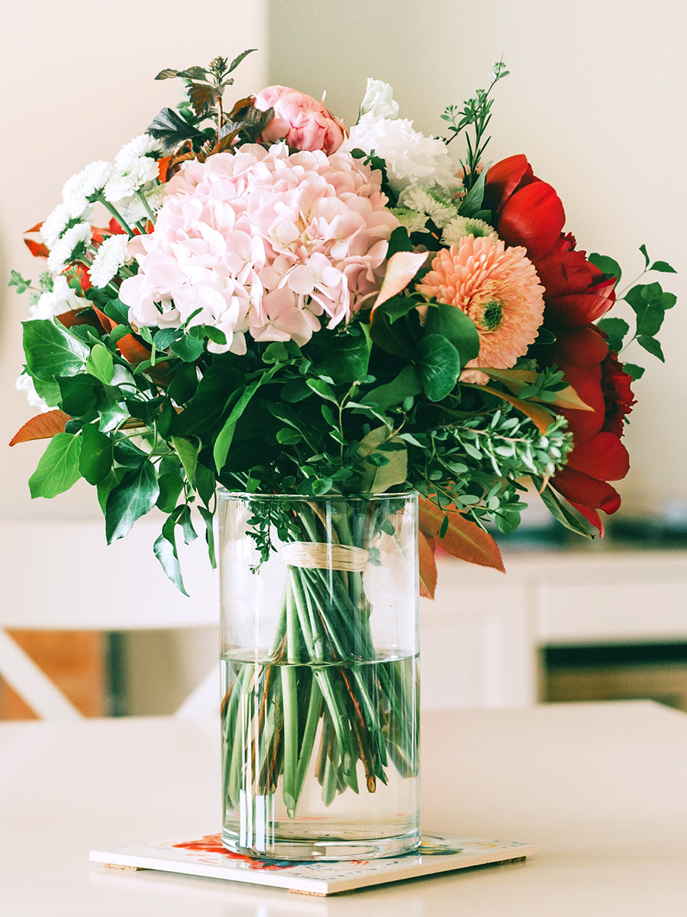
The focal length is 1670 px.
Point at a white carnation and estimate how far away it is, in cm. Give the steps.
Location: (404, 153)
Endpoints: (354, 124), (459, 184)
Apparent span = sqrt((459 - 354)**2 + (184 - 124)**2) = 121 px
Physical span ~ 6.8 cm
Distance from the camera = focal length * physical span / apparent span = 1670 * 6.8 / 121 = 93.9 cm
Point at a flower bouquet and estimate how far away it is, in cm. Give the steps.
Location: (324, 381)
Endpoints: (246, 51), (411, 833)
Apparent span = sqrt((411 - 246)**2 + (833 - 51)**2) = 799 px
Physical span ~ 43.6 cm
Distance from the camera = focal length * physical span / apparent span = 1670 * 43.6 / 799 = 91.1 cm
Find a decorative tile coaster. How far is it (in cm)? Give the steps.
Location: (312, 874)
Endpoints: (92, 859), (536, 852)
Apparent span = sqrt((536 - 92)**2 + (859 - 852)**2) = 444 px
Physical span ~ 24.9 cm
Distance from the camera = focal length * physical span / apparent span = 1670 * 24.9 / 444 = 93.7 cm
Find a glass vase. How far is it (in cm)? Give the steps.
Location: (320, 674)
Endpoints: (317, 498), (320, 858)
Apparent span = sqrt((320 - 317)**2 + (858 - 498)**2) = 360 px
Physical span ~ 19.8 cm
Distance from the camera = focal length * physical span / apparent span = 1670 * 19.8 / 360 = 91.8 cm
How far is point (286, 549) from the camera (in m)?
0.92
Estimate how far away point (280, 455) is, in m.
0.93
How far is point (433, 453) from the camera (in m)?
0.90
